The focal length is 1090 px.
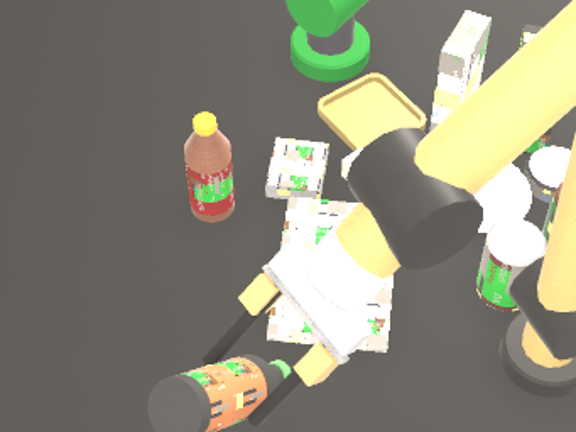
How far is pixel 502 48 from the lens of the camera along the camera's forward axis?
5.675 feet

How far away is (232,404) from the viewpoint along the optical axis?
102.8 cm

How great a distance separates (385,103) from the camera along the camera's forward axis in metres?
1.65

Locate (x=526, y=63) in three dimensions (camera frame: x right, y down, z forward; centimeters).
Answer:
(19.7, -12.7, 90.1)

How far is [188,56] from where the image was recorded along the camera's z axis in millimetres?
1723

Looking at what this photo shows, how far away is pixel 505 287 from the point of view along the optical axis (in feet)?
4.54

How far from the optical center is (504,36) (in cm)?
174.6

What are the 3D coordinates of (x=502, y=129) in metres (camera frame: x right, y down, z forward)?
(0.179, -0.073, 0.908)

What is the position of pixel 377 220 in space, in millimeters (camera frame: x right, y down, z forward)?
(78, 3, 951)

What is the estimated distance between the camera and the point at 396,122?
1629 mm

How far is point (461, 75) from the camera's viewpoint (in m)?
1.49

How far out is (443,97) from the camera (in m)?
1.54
